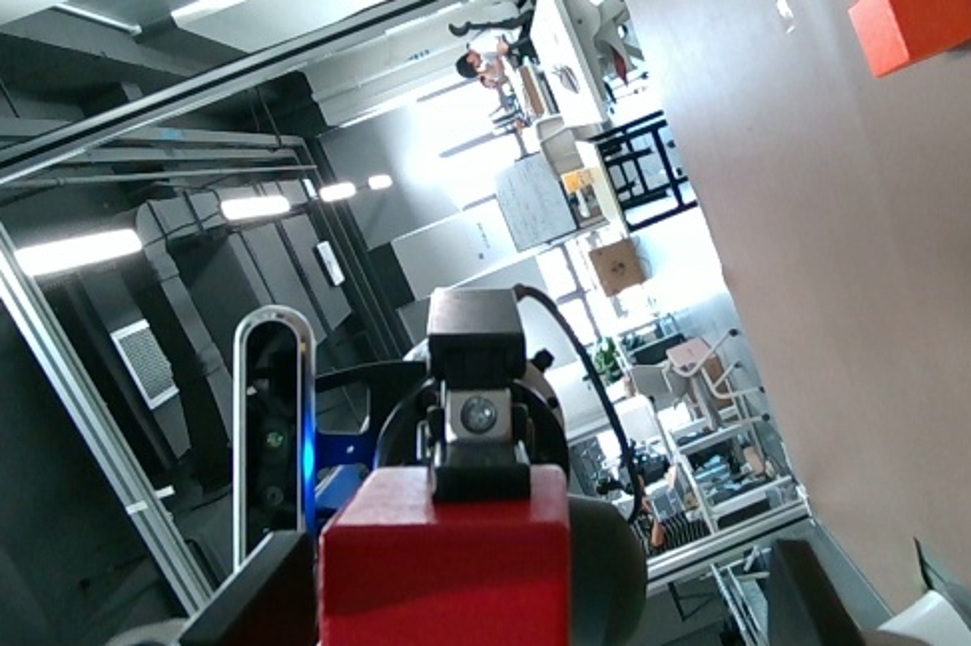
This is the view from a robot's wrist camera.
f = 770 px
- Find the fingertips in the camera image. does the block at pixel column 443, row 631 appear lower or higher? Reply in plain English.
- The block at pixel column 443, row 631 is lower in the camera image.
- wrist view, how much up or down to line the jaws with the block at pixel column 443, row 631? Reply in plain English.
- The block at pixel column 443, row 631 is 18 mm down.
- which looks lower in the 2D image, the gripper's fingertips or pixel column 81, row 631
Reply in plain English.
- Pixel column 81, row 631 is lower in the 2D image.
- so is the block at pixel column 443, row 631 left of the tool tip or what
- yes
